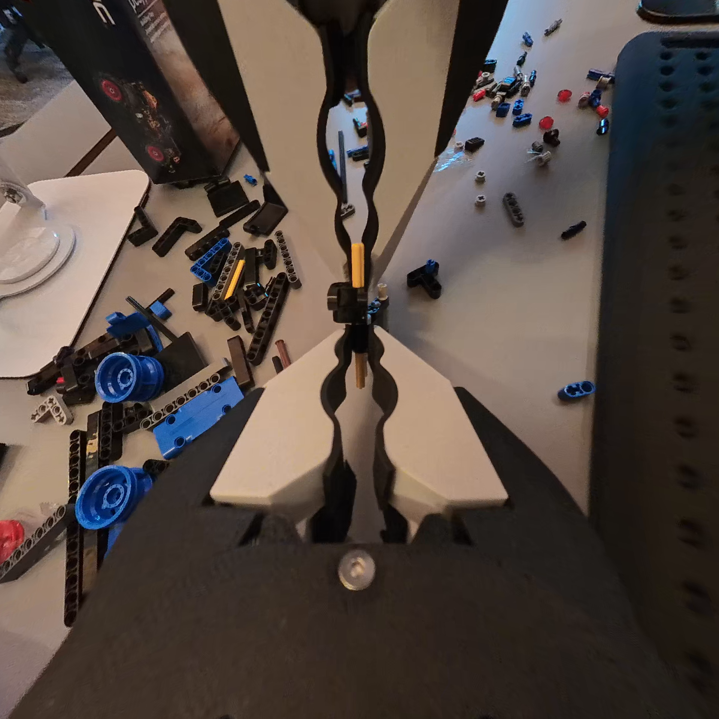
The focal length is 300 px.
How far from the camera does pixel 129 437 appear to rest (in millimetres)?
192

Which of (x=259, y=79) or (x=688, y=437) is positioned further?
(x=688, y=437)

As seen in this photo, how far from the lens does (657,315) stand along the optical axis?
15.6 cm

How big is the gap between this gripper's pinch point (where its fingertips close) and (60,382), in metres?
0.222

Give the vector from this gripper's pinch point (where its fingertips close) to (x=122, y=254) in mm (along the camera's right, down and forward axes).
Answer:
(-208, -76, 113)

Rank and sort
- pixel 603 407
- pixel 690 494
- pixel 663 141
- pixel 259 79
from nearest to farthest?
pixel 259 79 < pixel 690 494 < pixel 603 407 < pixel 663 141

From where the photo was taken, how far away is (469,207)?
9.06 inches

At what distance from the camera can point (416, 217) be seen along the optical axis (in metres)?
0.234

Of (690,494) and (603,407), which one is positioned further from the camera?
(603,407)

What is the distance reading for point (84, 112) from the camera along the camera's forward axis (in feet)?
1.278

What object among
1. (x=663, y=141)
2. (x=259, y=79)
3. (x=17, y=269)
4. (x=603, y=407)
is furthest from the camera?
(x=17, y=269)

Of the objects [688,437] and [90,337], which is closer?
[688,437]

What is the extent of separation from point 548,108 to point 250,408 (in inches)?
13.81

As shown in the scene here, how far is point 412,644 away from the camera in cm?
4.2

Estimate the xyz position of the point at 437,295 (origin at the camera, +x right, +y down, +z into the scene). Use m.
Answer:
(0.051, -0.042, 0.197)

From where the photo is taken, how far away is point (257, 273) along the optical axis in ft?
0.744

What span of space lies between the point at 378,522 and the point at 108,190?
0.392 meters

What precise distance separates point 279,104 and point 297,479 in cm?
10.8

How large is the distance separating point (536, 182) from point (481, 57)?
0.587 ft

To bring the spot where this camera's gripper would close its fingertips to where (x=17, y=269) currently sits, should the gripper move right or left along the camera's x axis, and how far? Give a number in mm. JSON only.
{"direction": "left", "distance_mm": 292}

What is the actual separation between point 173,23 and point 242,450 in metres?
0.112

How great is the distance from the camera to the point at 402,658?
4.0 centimetres

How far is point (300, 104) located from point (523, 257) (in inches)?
6.76

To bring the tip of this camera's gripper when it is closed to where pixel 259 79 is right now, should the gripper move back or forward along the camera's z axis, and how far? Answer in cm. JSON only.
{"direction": "back", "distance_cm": 6.4}

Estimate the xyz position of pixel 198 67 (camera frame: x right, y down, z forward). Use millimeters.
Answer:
(-45, -82, 85)

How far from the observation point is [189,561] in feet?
0.176

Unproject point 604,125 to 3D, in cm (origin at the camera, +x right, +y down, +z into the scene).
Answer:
(19.2, -18.3, 23.6)
